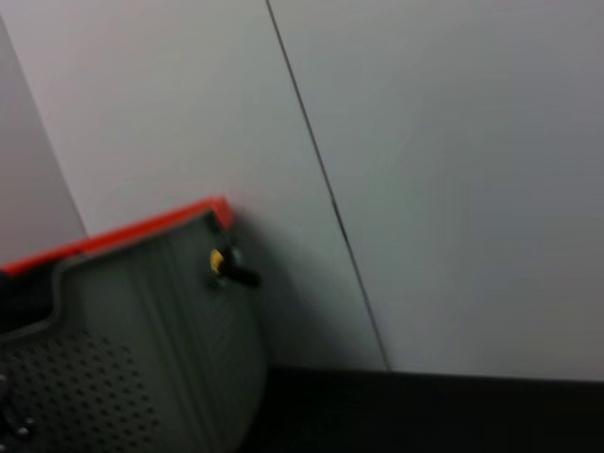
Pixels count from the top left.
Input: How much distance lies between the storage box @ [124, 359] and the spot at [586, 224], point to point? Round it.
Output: 42 cm
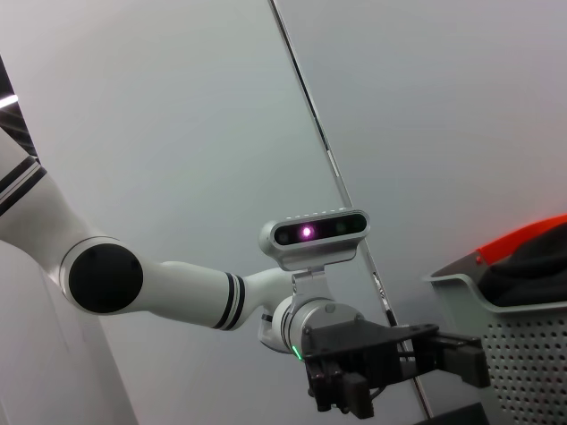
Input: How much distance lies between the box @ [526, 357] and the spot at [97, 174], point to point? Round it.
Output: 56 cm
